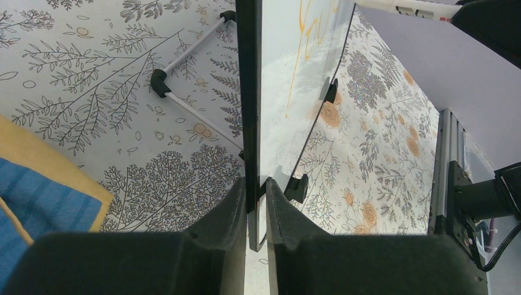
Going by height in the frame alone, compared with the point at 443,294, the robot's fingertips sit higher.
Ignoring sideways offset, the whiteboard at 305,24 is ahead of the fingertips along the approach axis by 4 centimetres.
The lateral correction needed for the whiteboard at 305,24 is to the right.
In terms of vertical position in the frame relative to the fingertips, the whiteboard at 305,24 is further up.
